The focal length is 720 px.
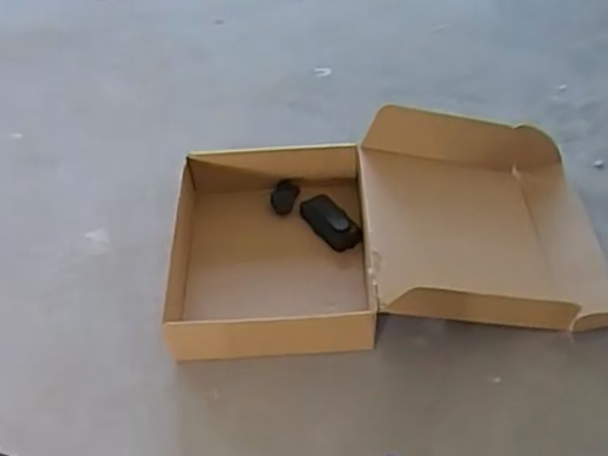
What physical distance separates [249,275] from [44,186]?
1.233 feet

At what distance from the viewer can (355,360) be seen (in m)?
0.920

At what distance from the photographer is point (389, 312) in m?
0.879

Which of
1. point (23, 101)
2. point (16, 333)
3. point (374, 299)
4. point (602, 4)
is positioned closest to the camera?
point (374, 299)

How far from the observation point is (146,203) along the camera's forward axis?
111.0cm

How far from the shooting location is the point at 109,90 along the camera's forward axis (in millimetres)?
1240

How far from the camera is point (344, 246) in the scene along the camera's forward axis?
3.366 feet

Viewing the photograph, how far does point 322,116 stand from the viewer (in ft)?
3.995

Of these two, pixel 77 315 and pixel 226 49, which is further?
pixel 226 49

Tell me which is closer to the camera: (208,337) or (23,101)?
(208,337)

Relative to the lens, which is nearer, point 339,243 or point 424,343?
point 424,343

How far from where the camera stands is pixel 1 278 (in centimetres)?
106.5

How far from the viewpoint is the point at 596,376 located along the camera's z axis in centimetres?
87.3

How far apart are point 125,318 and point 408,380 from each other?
38.2 cm

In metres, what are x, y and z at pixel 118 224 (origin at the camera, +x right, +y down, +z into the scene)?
(-0.276, -0.006, 1.088)

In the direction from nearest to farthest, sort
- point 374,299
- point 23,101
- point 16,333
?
point 374,299 → point 16,333 → point 23,101

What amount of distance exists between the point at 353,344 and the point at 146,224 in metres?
0.375

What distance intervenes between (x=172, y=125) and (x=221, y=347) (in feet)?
1.489

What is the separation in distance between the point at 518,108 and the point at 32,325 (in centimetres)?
81.0

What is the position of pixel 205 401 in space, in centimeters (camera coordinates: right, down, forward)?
(-12.3, 21.7, 91.2)

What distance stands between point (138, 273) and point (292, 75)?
0.467 m

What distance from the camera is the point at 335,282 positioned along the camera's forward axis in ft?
3.268

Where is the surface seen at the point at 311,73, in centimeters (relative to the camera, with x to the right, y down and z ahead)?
(1.3, -27.5, 128.1)
